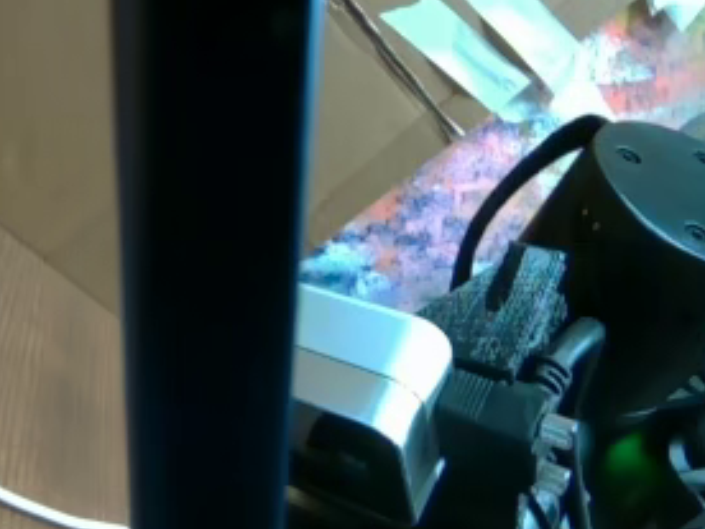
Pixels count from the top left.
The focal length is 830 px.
Prompt: The spot at pixel column 478, row 67 is how far from the spot at pixel column 363, row 295 in millimeters? A rough figure will do. Don't use digits.
Response: three hundred twelve millimetres

Prompt: distance from camera to the spot at pixel column 392, row 167 in millimeters? A rough figure will do. Don't use digits.
Response: nine hundred fifty-six millimetres

Prompt: So is the spot at pixel column 478, row 67 further from the camera than 1600 millimetres, would you say? True or false?
Response: false

Prompt: I want to know how far the spot at pixel column 586, row 75 is from the camera. Answer in millimeters. A rough figure will do. Don't use digits.
Response: nine hundred sixty millimetres

Prompt: Could you estimate how far the spot at pixel column 484, row 169 is from the camera in millimeters? A rough figure will do. Don't use digits.
Response: one thousand millimetres

Prompt: Please determine whether the spot at pixel column 363, row 295 is closer to the camera than the spot at pixel column 688, row 410. True or false?
Response: false

Prompt: Depth estimate for the spot at pixel column 348, row 333, please. Answer in millimeters. A rough figure will do. Don't use digits.
Response: one hundred forty-nine millimetres

